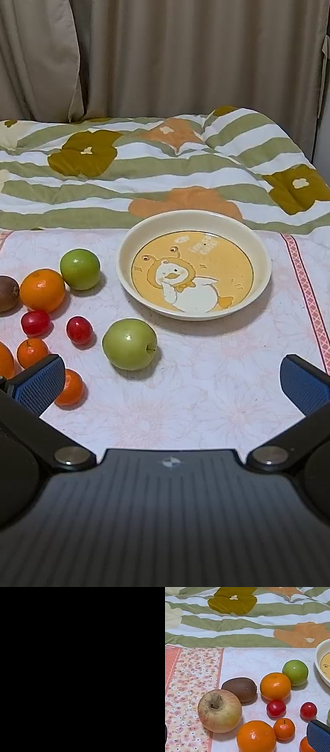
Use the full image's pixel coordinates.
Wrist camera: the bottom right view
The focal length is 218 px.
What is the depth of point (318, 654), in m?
0.463
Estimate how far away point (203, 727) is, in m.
0.374
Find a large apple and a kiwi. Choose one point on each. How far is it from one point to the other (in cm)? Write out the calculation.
Large apple: pixel (220, 711), depth ~ 33.0 cm
Kiwi: pixel (240, 689), depth ~ 39.4 cm
Offset in the image plane ~ 4.2 cm
Depth offset = 39.4 - 33.0 = 6.4 cm
Straight-line distance = sqrt(offset in the image plane**2 + depth offset**2) = sqrt(4.2**2 + 6.4**2) = 7.7 cm
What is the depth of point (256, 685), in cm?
44.1
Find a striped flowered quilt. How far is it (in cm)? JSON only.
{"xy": [211, 610], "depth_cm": 104.1}
